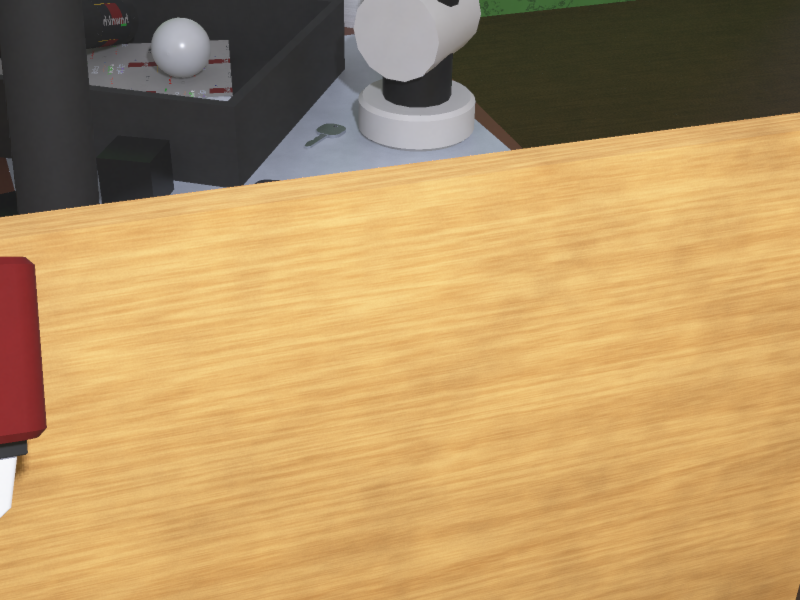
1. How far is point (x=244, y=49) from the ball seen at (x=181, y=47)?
6.3 inches
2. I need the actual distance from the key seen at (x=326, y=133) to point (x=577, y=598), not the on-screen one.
21.1 inches
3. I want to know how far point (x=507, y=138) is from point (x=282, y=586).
22.9 inches
